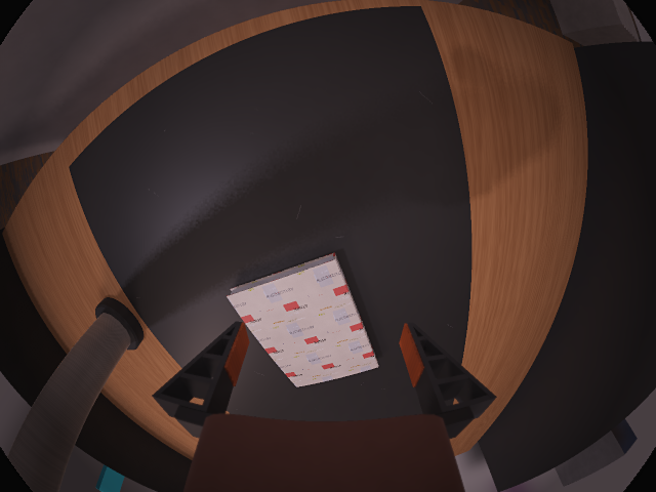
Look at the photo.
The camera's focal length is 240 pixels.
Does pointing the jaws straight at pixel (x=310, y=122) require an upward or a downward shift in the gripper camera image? up
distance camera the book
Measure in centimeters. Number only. 24
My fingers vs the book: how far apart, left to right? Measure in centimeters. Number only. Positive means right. -2
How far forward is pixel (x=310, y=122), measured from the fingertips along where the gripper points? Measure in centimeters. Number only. 12
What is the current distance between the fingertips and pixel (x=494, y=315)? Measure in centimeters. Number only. 30
